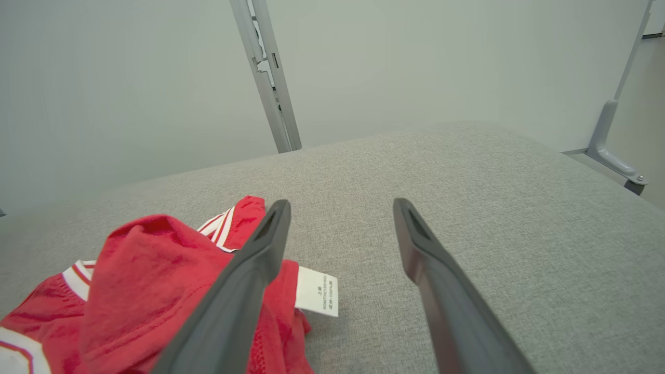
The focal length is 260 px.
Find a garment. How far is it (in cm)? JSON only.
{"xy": [95, 323], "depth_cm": 13.4}
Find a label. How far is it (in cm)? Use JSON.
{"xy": [317, 283], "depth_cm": 16.5}
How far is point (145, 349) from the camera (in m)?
0.12
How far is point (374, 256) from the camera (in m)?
0.23
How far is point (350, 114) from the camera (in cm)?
73.5
